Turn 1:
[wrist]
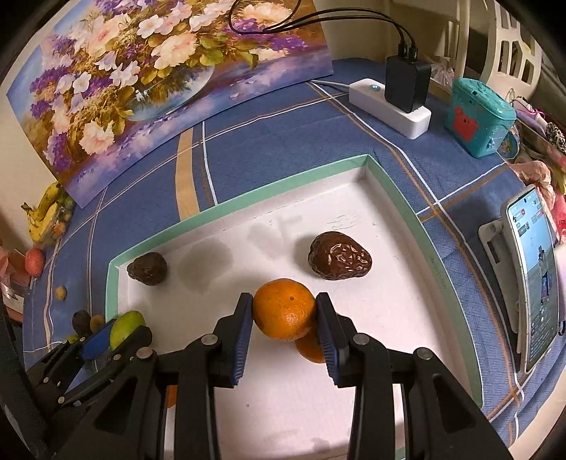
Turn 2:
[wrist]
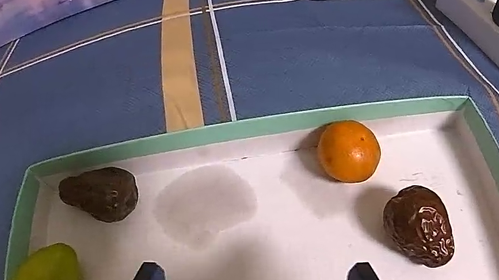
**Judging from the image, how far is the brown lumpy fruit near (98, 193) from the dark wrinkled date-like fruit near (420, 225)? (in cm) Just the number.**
17.2

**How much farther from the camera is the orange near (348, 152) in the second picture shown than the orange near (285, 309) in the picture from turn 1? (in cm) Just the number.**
7.9

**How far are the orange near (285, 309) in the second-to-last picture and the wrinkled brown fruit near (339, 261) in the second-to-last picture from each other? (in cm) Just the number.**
5.5

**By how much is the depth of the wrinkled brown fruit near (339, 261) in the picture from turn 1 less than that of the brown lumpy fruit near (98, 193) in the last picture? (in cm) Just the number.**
4.6

